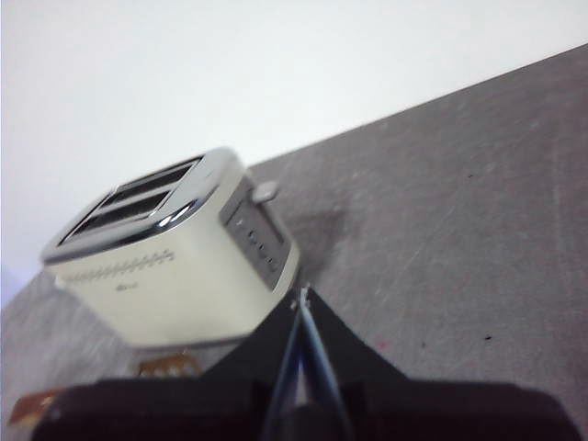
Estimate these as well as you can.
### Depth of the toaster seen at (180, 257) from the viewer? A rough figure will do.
around 15 in

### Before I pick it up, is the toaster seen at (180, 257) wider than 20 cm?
yes

